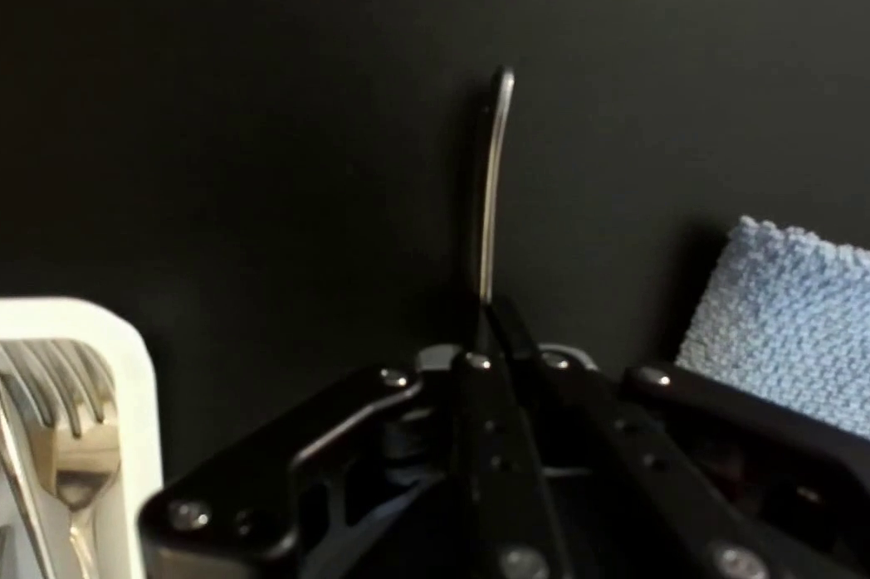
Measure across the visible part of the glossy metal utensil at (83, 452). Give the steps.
Physical span ≈ 2.2 cm
Endpoints: (35, 465), (118, 443)
Span in pixels = sqrt((118 - 35)^2 + (465 - 443)^2) = 86 px
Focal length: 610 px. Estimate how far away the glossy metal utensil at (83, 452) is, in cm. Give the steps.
Depth = focal length * physical span / span in pixels = 610 * 2.2 / 86 = 15.6 cm
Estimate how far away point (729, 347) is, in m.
0.170
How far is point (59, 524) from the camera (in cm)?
16.8
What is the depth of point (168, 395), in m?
0.173
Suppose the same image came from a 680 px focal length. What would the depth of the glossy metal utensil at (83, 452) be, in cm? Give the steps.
Depth = focal length * physical span / span in pixels = 680 * 2.2 / 86 = 17.4 cm
